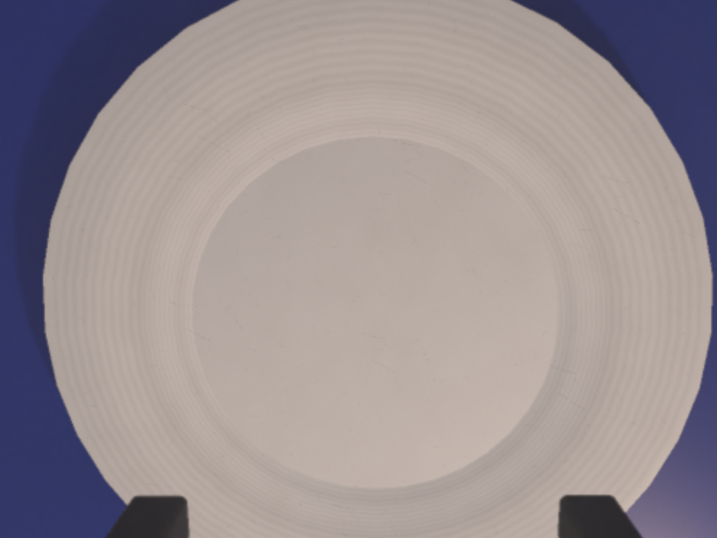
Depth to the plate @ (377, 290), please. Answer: It's roughly 24.0 cm from the lens.
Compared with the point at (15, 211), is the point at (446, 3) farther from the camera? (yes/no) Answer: no
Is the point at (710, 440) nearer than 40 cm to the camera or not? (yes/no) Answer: yes
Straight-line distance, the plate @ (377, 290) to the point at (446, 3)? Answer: I'd say 10.3 cm.
